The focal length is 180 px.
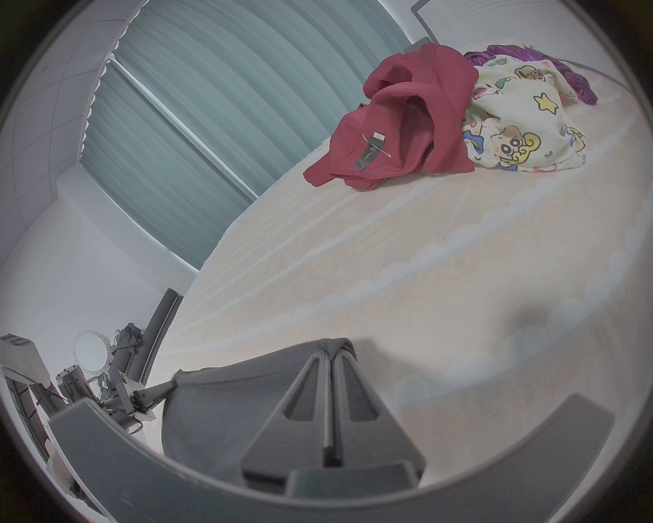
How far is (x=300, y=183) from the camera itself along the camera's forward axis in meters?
0.526

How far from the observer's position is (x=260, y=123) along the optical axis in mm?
1078

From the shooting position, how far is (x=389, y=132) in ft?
0.430

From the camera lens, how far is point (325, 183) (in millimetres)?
354

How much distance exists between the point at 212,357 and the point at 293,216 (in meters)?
0.291

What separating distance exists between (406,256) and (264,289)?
0.626 ft

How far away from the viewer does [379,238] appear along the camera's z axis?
0.154 m

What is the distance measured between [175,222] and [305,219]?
7.245 feet

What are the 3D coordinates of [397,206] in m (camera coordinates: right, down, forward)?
(0.071, -0.054, 0.162)

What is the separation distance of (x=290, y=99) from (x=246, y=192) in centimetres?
85.8

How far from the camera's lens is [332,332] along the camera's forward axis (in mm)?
126

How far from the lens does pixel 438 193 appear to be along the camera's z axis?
0.445 ft

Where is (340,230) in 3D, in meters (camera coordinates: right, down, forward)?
(0.017, -0.036, 0.202)

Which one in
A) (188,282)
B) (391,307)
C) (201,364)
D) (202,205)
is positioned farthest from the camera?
(188,282)

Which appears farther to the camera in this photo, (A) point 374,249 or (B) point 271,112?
(B) point 271,112

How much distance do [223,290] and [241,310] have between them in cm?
16.6

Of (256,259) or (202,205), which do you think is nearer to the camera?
(256,259)

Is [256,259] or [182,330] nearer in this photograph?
[256,259]

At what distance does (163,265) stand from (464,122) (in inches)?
110.79

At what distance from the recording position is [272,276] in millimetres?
246

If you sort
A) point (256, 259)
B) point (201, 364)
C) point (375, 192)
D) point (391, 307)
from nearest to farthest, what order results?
point (391, 307) < point (375, 192) < point (201, 364) < point (256, 259)

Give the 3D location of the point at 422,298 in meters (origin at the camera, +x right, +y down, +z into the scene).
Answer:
(0.059, 0.022, 0.098)

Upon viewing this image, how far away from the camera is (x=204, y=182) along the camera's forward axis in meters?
1.362
